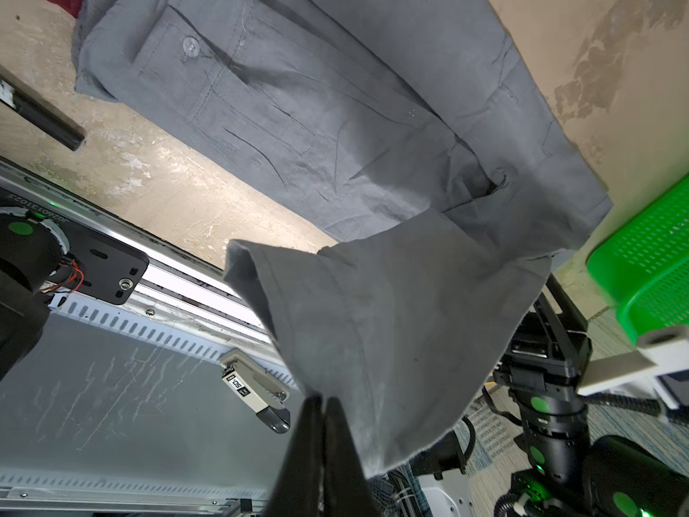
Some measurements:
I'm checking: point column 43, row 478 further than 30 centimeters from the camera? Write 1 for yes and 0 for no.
1
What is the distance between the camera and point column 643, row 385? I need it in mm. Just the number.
264
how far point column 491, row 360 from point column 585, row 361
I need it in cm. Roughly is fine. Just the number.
21
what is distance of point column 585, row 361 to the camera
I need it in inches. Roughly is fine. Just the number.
12
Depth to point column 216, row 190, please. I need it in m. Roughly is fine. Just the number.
0.29
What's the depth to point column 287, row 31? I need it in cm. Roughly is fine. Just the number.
22
